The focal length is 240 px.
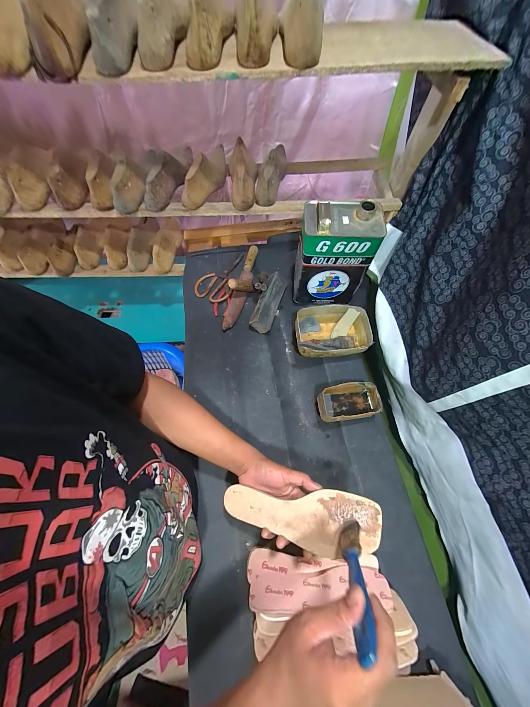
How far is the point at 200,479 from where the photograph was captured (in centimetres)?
51.8

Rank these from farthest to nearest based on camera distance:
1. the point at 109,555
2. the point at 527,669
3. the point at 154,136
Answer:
the point at 154,136
the point at 527,669
the point at 109,555

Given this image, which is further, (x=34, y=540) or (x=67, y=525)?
(x=67, y=525)

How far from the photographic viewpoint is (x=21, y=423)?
176mm

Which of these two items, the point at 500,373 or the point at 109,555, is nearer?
the point at 109,555

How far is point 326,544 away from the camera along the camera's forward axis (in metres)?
0.35

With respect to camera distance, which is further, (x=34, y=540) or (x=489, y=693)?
(x=489, y=693)

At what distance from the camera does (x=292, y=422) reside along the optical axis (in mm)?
612

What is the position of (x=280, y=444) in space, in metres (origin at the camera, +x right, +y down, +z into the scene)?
(0.036, 0.208, 0.559)

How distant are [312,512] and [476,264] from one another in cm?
58.2

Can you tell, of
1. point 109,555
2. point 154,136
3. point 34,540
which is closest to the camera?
point 34,540

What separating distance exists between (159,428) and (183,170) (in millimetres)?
614

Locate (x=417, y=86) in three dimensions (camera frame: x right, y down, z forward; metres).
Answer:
(0.362, -0.631, 0.577)

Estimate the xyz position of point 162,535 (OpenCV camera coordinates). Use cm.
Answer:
(-12.4, 22.0, 29.5)

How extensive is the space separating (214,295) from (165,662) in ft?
4.94

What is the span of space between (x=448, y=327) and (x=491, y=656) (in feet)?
2.48

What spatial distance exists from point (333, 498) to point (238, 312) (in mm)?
490

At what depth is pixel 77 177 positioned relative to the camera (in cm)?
59.0

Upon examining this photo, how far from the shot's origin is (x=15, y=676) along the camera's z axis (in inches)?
5.61

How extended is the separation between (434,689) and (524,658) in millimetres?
354

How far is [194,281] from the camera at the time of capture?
0.75 m

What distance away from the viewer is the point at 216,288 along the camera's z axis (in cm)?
71.4

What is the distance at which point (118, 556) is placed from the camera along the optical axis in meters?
0.24
